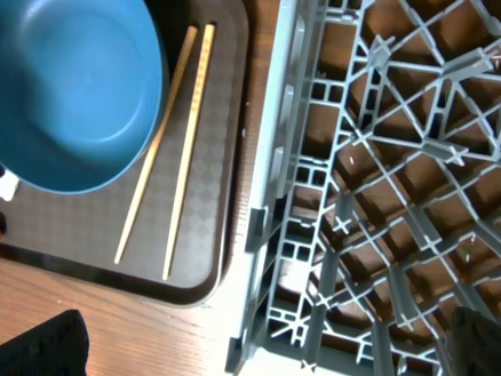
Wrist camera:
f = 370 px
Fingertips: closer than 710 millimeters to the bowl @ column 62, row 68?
yes
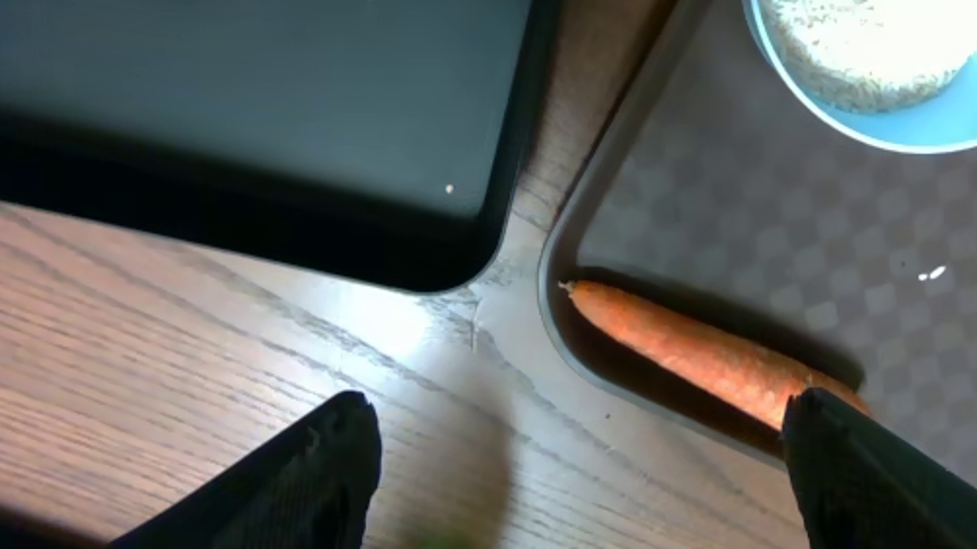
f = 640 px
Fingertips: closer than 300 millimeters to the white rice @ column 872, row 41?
yes
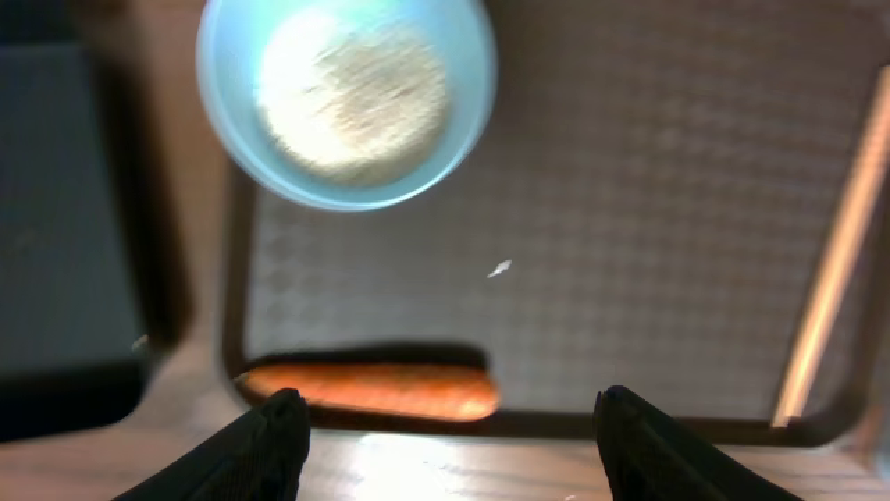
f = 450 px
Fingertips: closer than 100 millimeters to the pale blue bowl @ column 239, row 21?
no
